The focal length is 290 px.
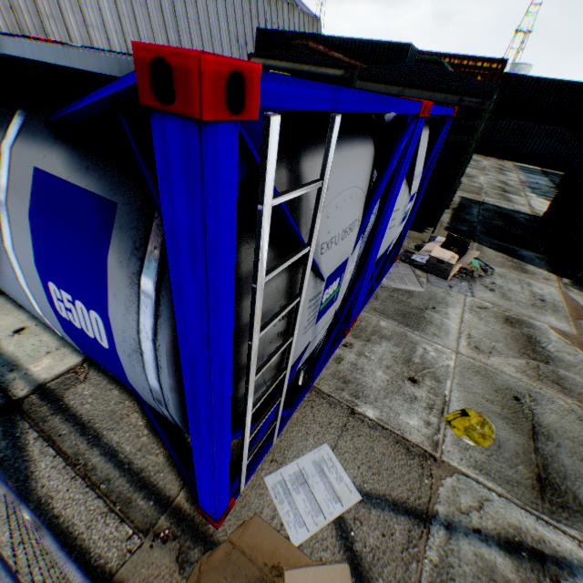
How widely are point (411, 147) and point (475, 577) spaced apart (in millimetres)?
3843

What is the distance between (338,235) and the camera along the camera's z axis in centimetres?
215

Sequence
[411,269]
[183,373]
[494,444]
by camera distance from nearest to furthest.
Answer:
[183,373]
[494,444]
[411,269]

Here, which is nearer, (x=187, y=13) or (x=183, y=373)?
(x=183, y=373)

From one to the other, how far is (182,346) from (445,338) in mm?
4569

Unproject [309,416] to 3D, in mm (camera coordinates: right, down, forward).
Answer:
(199, 1407, 3273)

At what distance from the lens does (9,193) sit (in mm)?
1849

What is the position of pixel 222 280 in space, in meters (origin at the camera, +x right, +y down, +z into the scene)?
(-0.25, -0.04, 1.04)

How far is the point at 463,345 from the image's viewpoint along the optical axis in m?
4.62

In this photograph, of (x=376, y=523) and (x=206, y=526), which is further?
(x=376, y=523)

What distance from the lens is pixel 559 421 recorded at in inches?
145

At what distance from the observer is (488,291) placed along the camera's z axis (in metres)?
6.17

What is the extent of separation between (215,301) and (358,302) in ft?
11.0

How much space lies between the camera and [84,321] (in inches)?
74.1

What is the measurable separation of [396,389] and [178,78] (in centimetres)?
389

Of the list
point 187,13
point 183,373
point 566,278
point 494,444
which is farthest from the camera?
point 187,13

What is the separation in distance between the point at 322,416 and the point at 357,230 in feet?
6.86

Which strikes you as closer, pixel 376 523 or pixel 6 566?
pixel 6 566

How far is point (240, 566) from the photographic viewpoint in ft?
7.23

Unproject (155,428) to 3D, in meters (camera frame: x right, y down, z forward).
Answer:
(-1.37, 1.38, 2.94)

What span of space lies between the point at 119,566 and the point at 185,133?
9.61 ft

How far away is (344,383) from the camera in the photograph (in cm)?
372

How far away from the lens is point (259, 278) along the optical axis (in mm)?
1227
